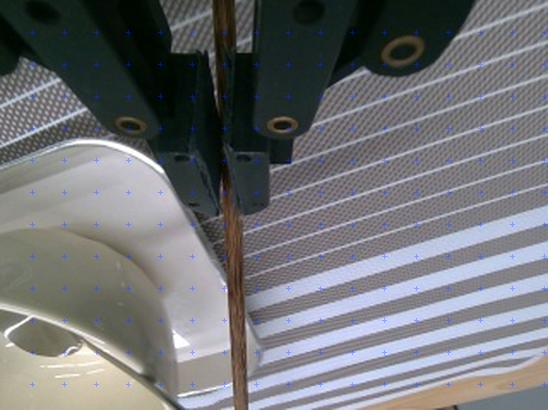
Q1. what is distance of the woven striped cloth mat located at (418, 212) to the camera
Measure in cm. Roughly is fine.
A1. I'd estimate 17 cm.

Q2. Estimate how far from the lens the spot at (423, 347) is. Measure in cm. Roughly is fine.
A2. It's 22 cm away.

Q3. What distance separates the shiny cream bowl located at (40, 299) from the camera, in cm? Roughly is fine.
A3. Around 10 cm.

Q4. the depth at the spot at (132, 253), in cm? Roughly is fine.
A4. The depth is 17 cm.

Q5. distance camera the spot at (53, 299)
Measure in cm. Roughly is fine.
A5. 11 cm from the camera.

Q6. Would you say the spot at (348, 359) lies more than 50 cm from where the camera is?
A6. no

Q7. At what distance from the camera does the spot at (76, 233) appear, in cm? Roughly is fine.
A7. About 16 cm.

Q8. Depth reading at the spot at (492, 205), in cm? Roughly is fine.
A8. About 17 cm from the camera.

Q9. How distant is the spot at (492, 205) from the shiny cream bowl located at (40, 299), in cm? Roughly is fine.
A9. 18 cm

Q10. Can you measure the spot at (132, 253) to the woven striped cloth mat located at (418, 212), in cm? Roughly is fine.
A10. Just about 13 cm.

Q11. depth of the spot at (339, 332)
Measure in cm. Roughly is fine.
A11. 21 cm, roughly.

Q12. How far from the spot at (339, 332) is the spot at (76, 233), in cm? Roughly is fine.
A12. That's roughly 15 cm.

